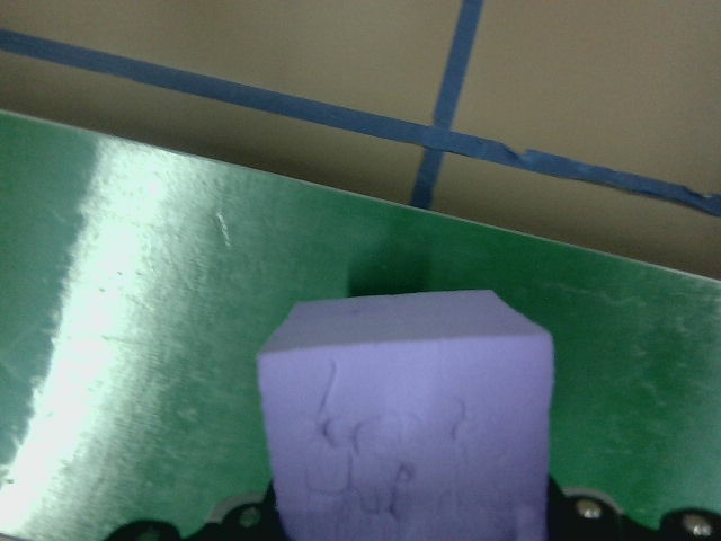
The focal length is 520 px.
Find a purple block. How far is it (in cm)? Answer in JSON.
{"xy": [407, 402], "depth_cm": 11.4}
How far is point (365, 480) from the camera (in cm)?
11.5
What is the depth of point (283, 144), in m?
0.250
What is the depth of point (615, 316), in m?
0.186
